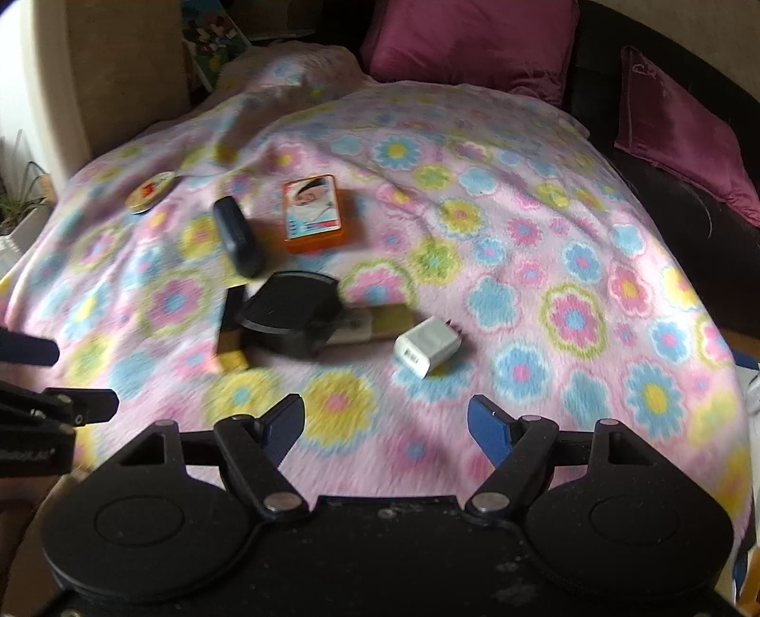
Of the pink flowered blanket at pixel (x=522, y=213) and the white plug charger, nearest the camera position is the white plug charger.
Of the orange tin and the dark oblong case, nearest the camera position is the dark oblong case.
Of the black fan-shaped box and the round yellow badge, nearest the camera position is the black fan-shaped box.
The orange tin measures 5.3 cm across.
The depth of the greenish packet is 27.1 cm.
